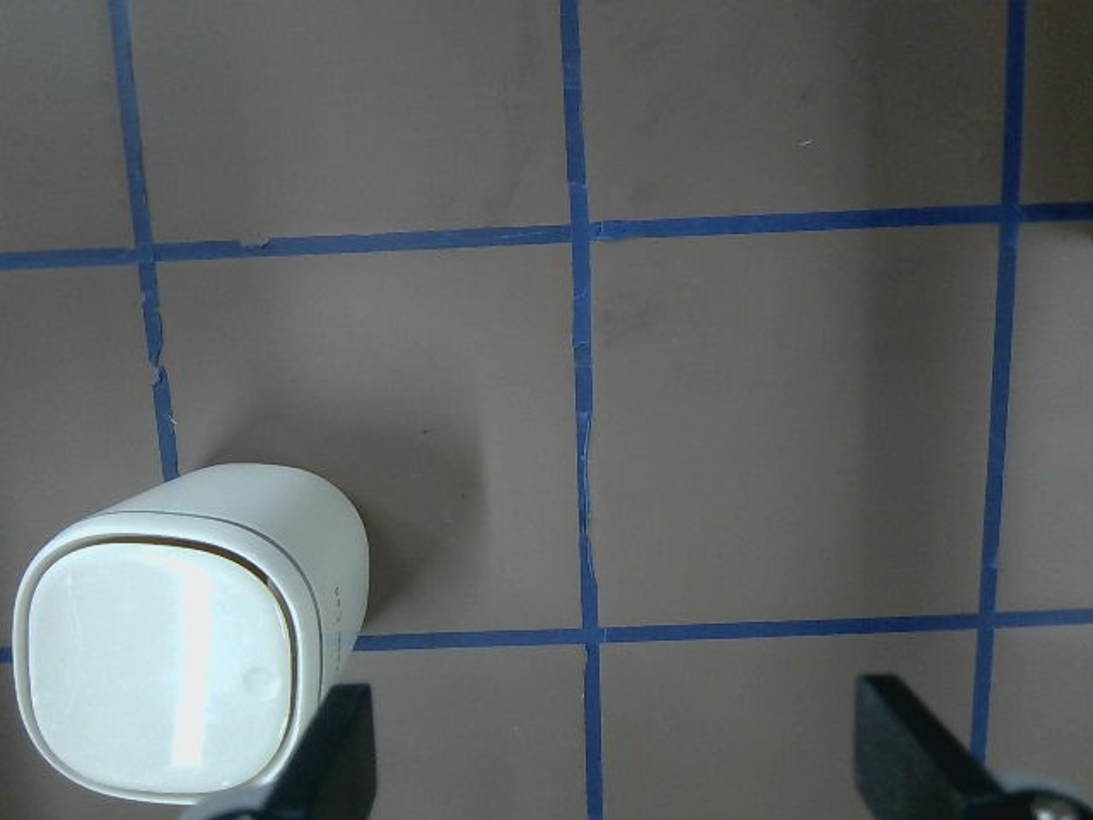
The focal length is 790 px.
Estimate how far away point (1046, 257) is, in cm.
43.5
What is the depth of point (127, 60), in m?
0.420
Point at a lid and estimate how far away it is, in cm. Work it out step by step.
Pixel: (161, 648)
Edges: (29, 668), (291, 668)
Span in pixels = 291 - 29 = 262 px
True span ~ 11.3 cm
Distance from the camera = focal length * true span / span in pixels = 790 * 11.3 / 262 = 34.1 cm
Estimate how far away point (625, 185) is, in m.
0.431
